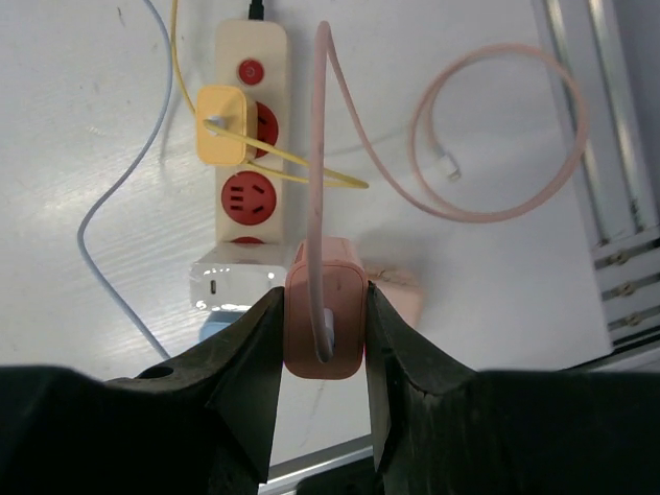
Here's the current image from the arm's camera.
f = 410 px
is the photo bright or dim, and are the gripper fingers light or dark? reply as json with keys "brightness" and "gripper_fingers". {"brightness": "dim", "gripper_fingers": "dark"}
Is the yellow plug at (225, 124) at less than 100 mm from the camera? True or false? false
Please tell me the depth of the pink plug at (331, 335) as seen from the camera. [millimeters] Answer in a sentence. The distance from the camera to the pink plug at (331, 335) comes out to 98 mm.
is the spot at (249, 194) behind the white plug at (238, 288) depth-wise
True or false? true
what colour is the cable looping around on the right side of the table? the looping cable on the right is pale pink.
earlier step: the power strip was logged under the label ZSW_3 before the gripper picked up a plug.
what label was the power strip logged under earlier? the power strip was logged under the label ZSW_3.
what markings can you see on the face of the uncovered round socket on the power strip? dark narrow slots
